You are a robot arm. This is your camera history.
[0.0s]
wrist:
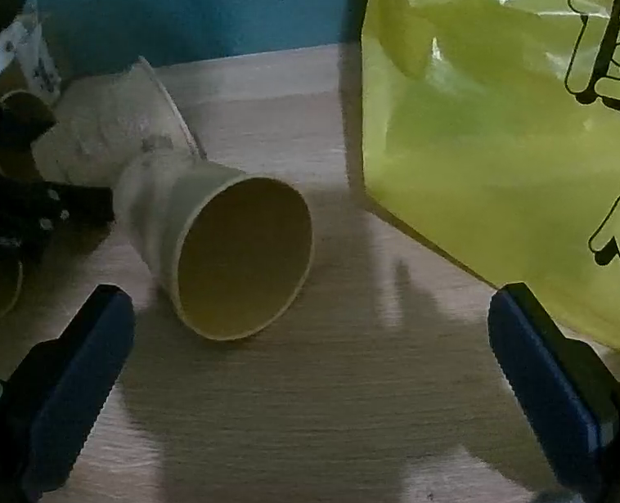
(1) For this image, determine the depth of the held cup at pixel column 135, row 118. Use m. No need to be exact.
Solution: 0.24
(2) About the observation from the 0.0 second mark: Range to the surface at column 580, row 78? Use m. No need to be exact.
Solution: 0.16
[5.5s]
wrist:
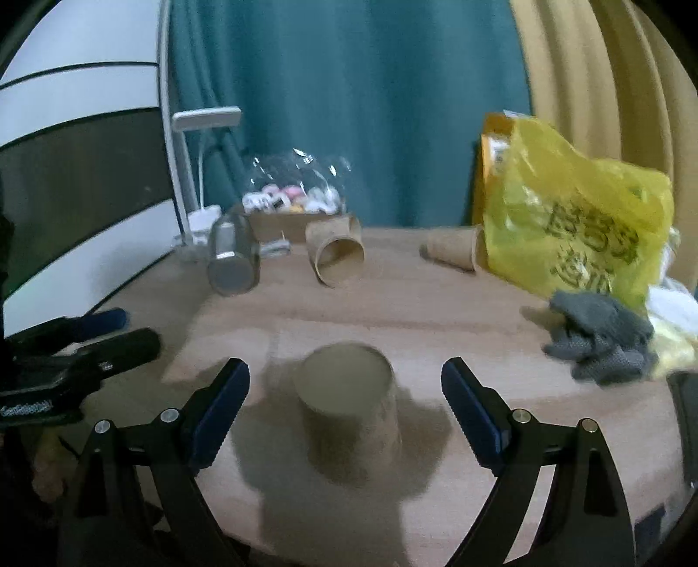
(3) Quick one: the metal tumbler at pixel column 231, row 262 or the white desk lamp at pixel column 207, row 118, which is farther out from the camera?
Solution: white desk lamp
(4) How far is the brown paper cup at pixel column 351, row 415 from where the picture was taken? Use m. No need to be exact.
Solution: 0.12
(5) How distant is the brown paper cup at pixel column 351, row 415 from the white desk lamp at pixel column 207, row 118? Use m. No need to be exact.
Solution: 0.58
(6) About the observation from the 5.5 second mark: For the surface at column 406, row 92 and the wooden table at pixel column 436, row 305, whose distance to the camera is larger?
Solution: surface at column 406, row 92
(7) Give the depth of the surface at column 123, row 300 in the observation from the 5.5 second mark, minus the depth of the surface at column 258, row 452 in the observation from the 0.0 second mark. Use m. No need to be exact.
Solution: 0.19
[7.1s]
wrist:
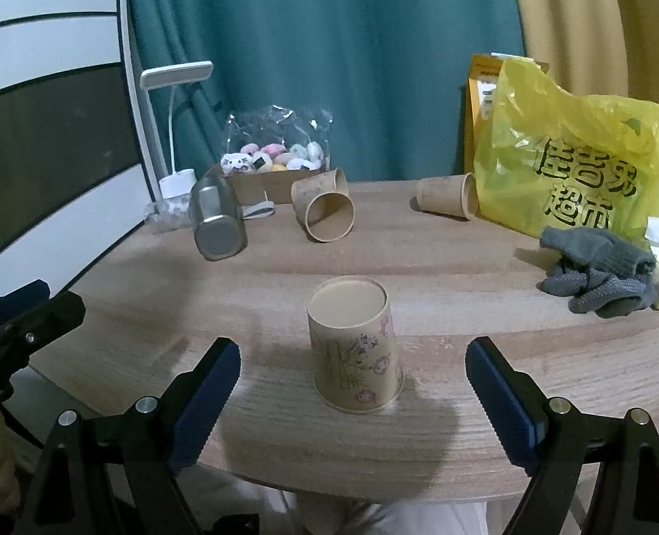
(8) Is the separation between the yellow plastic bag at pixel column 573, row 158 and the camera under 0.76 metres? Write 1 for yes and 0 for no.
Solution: 1
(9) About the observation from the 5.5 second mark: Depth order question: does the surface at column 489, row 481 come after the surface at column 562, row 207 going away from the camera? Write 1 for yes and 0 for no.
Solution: 0
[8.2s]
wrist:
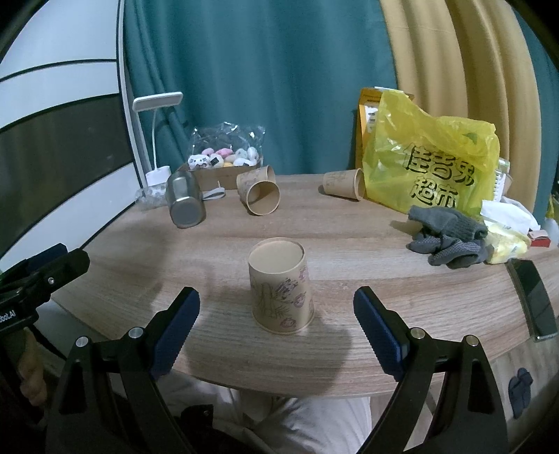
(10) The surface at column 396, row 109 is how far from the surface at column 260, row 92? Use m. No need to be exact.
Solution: 0.39
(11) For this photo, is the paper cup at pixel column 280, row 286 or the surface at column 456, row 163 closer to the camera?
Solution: paper cup at pixel column 280, row 286
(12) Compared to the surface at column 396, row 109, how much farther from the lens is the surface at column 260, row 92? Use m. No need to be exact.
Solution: 0.20
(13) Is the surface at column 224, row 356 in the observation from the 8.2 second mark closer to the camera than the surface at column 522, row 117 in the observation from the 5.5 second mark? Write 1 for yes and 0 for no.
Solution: 1
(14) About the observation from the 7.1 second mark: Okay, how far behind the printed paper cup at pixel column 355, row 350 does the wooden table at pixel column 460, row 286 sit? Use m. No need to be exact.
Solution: 0.13
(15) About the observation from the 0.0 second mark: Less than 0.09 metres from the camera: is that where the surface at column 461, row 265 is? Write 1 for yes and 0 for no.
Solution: 0
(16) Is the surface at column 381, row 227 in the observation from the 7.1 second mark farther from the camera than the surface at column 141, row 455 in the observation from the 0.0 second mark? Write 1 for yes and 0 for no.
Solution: 1
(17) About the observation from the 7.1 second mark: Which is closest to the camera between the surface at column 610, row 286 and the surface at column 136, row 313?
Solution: surface at column 610, row 286
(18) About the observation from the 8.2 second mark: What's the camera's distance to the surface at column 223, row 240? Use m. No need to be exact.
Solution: 0.37
